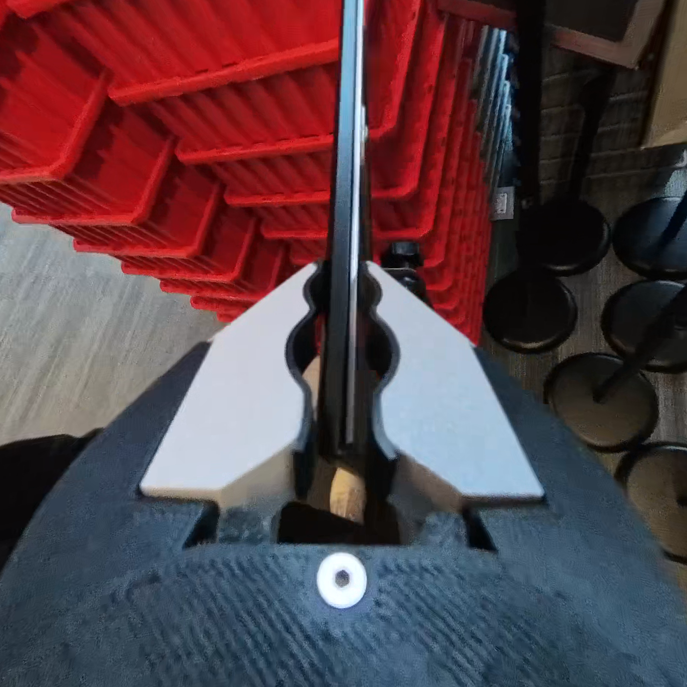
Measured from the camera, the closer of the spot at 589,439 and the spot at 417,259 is the spot at 417,259.
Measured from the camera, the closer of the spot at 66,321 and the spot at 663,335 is the spot at 663,335.
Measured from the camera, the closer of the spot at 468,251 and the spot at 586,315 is the spot at 468,251.
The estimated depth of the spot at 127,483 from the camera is 7 cm.
